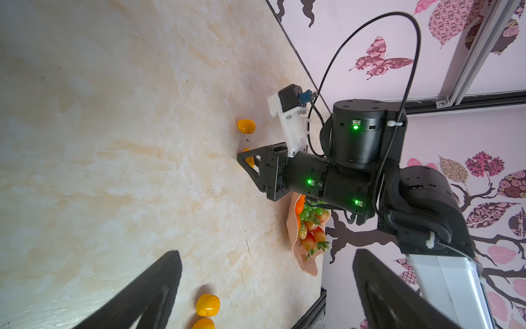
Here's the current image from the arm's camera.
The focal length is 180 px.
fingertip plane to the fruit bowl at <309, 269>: 23 cm.
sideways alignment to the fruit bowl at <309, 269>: Right: 11 cm.
